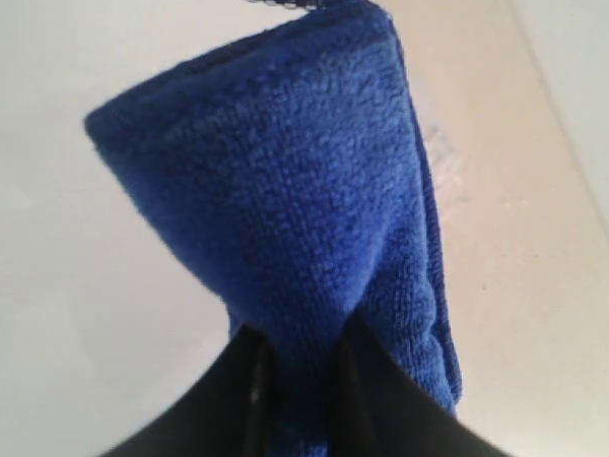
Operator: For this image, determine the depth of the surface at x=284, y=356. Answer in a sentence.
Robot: In camera coordinates, the surface at x=284, y=356 has a depth of 10.0 centimeters.
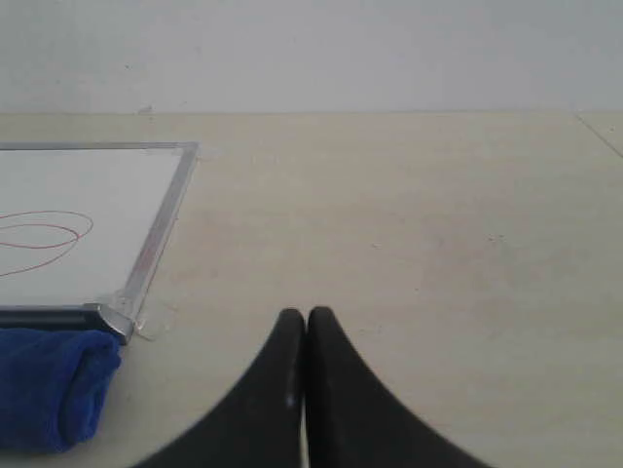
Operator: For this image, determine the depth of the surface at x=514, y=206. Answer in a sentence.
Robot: In camera coordinates, the surface at x=514, y=206 has a depth of 47.9 centimeters.
